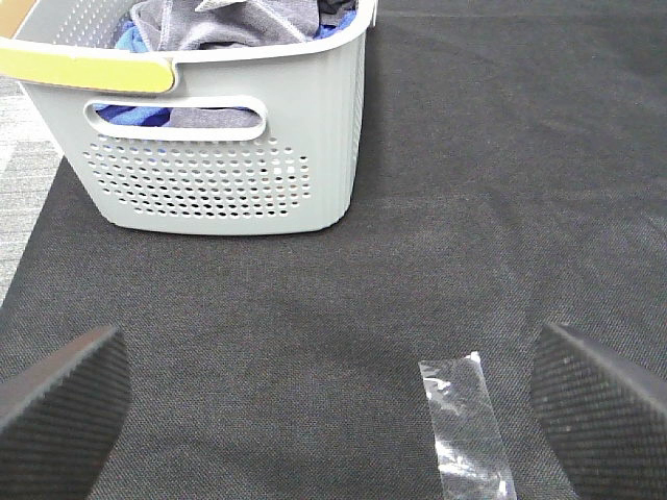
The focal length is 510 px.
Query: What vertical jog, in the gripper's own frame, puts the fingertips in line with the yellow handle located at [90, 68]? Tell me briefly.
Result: Around 2.0 inches up, I think.
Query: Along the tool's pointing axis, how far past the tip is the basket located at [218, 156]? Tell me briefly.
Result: 10.4 inches ahead.
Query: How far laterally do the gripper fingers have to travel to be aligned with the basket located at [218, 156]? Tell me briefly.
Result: Probably 3.0 inches left.
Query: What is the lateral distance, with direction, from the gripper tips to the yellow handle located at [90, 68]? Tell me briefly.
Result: 5.5 inches left or so.
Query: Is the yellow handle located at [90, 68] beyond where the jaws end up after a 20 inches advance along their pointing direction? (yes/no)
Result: No
